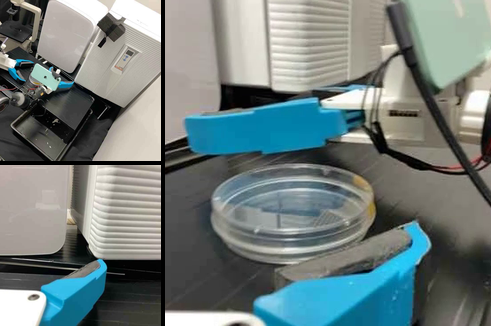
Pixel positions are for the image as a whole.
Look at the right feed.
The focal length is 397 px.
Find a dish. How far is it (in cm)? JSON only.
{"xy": [295, 209], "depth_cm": 23.5}
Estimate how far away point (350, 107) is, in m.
0.271
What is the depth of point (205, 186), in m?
0.282
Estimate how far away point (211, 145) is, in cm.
26.6
